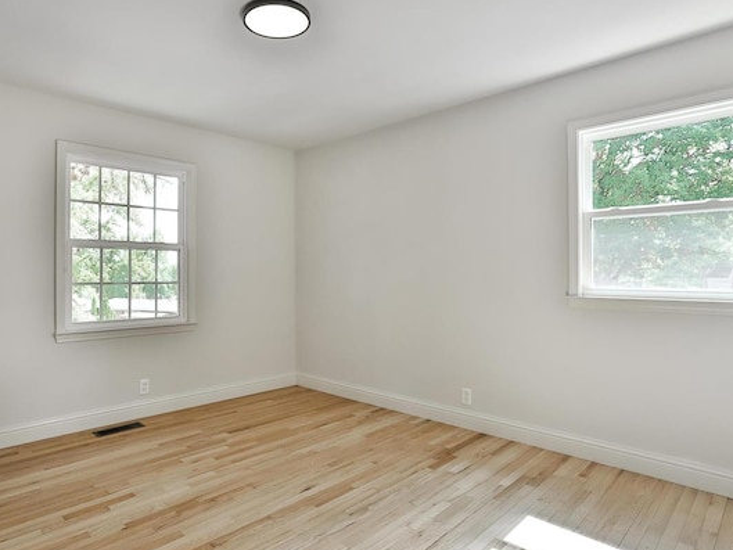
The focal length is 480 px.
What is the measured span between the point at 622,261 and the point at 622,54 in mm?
1322

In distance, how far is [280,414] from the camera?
170 inches

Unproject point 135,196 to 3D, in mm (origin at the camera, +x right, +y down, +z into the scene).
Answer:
(-2048, -699, 4164)

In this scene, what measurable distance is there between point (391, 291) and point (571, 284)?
168cm

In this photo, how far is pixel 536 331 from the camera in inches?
140

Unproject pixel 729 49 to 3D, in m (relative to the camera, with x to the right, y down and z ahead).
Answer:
(2.07, -1.29, 2.76)

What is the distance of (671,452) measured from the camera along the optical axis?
2967mm

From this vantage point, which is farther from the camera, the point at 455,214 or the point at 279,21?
the point at 455,214

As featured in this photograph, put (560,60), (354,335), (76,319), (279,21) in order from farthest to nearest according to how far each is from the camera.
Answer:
(354,335)
(76,319)
(560,60)
(279,21)

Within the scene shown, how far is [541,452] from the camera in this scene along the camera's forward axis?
11.3ft

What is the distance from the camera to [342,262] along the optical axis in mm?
4997

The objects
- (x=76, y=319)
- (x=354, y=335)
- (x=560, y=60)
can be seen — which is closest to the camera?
(x=560, y=60)

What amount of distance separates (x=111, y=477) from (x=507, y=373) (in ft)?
9.29

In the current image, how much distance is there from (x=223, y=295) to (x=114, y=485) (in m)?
2.23

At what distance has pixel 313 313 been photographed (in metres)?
5.32

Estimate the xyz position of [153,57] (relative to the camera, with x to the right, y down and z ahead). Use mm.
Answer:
(-1386, -1412, 3043)

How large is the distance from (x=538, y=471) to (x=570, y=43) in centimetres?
267

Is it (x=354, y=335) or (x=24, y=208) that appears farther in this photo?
(x=354, y=335)

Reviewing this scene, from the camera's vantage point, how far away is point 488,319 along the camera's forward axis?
3828 mm

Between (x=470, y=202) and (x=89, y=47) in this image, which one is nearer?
(x=89, y=47)

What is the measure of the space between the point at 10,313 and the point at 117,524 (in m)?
2.00

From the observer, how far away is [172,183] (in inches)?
174

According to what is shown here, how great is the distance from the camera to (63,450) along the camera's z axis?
11.1 ft
